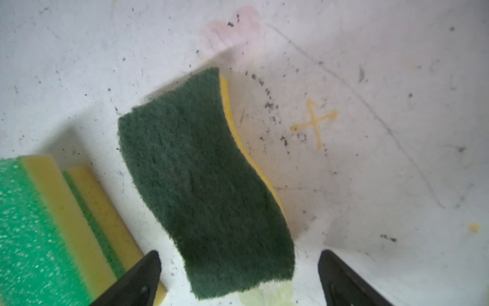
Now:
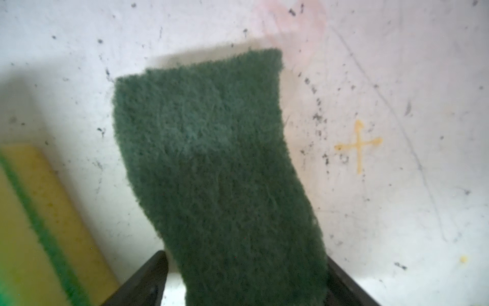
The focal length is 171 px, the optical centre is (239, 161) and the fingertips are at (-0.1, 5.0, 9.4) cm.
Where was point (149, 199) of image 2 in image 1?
[147, 196]
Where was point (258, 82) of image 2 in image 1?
[202, 96]
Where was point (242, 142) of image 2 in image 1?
[200, 144]
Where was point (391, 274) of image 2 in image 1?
[379, 247]
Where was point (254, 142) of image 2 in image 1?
[209, 142]
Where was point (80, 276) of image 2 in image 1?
[116, 249]
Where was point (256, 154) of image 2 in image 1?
[212, 150]
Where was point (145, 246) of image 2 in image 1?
[156, 230]
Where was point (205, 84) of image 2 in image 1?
[169, 107]
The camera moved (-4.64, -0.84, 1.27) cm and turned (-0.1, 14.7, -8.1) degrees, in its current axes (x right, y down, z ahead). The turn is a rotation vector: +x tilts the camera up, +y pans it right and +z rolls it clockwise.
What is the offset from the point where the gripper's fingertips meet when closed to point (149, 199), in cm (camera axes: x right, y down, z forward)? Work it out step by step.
Match in image 1: (147, 196)
Lens distortion: small
Without the rotation = (147, 196) rotated by (0.1, -14.7, 8.1) degrees = (74, 183)
Disparity in x = 74 - 149 = -75 px
Pixels from centre = 74 - 239 = -165 px
Depth = (focal length × move right - pixels from centre × move ahead) / disparity = (171 × (-4.64) - (-165) × 1.27) / (-75) = (-793.44 - (-209.55)) / (-75) = -583.89 / (-75) = 7.8 cm
Right of the camera = (x - centre x) × depth / focal length = (149 - 239) × 7.8 / 171 = -4.1 cm
Down from the camera = (y - centre y) × depth / focal length = (199 - 161) × 7.8 / 171 = 1.7 cm
From the fingertips = (right, down, depth) - fingertips = (-4.1, 1.7, 7.8) - (-0.1, 5.0, 9.4) = (-4.0, -3.3, -1.6) cm
Is that point where the fingertips would close? no
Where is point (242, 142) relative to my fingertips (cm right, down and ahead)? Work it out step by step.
Match in image 1: (200, 144)
Lens distortion: small
Without the rotation = (200, 144) rotated by (0.1, -14.7, 8.1) degrees = (153, 133)
Disparity in x = 153 - 242 = -89 px
Pixels from centre = 153 - 239 = -86 px
Depth = (focal length × move right - pixels from centre × move ahead) / disparity = (171 × (-4.64) - (-86) × 1.27) / (-89) = (-793.44 - (-109.22)) / (-89) = -684.22 / (-89) = 7.7 cm
Right of the camera = (x - centre x) × depth / focal length = (242 - 239) × 7.7 / 171 = 0.1 cm
Down from the camera = (y - centre y) × depth / focal length = (142 - 161) × 7.7 / 171 = -0.9 cm
From the fingertips = (right, down, depth) - fingertips = (0.1, -0.9, 7.7) - (-0.1, 5.0, 9.4) = (0.2, -5.9, -1.7) cm
Is that point where the fingertips would close? no
